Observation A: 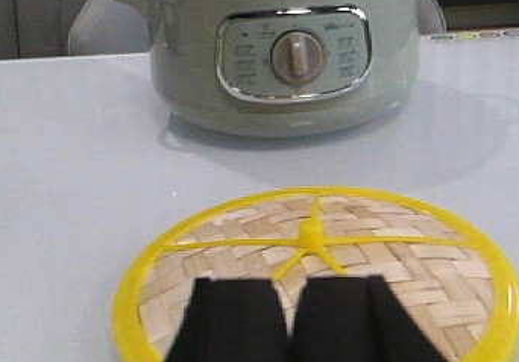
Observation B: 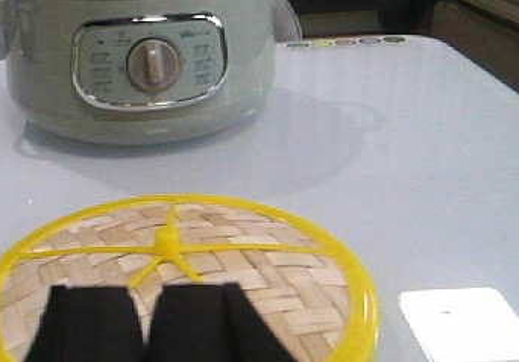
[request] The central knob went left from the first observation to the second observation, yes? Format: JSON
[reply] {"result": "yes"}
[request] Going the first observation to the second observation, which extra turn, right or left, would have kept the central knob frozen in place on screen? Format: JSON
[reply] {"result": "left"}
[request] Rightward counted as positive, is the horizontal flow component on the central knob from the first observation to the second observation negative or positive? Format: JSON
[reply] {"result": "negative"}
